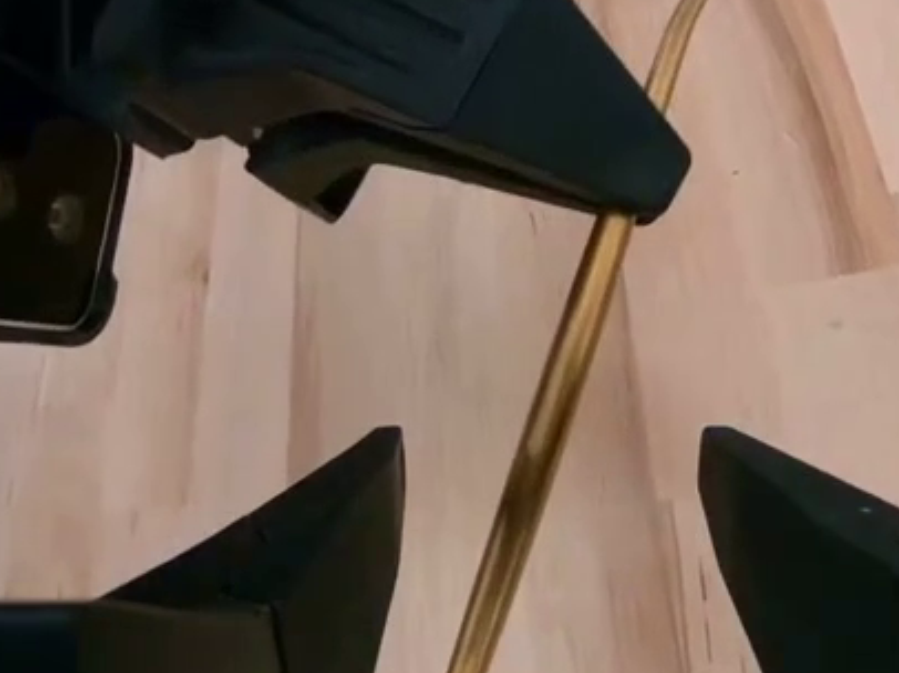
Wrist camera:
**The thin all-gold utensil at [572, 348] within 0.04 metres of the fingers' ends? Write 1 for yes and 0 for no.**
1

